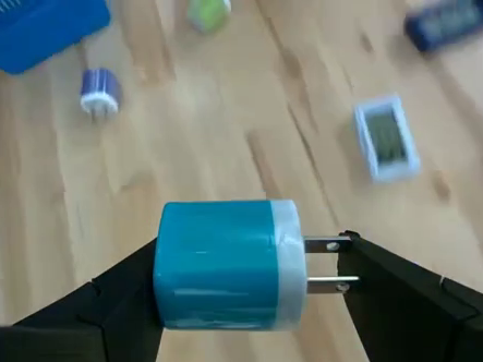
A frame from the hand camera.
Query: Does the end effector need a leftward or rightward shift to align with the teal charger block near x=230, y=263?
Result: For the teal charger block near x=230, y=263, it's left.
